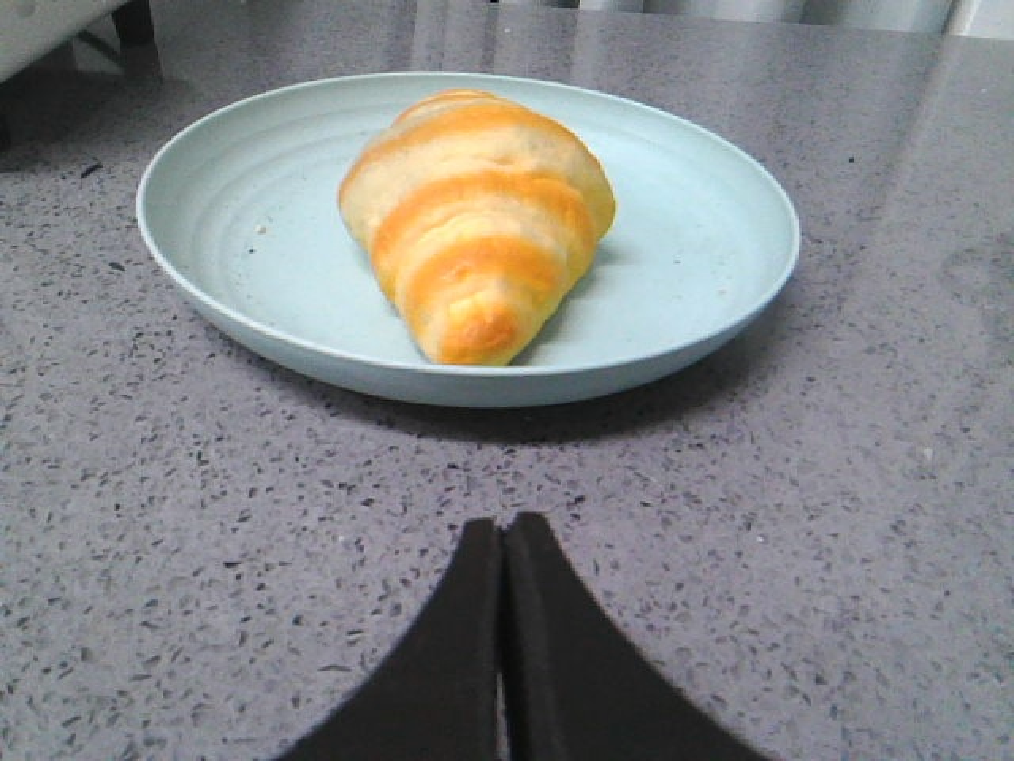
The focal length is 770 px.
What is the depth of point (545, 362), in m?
0.221
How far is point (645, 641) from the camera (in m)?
0.155
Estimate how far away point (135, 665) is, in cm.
14.4
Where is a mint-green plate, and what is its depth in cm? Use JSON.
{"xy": [697, 270], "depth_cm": 26.1}
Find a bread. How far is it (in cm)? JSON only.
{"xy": [476, 214], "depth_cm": 21.6}
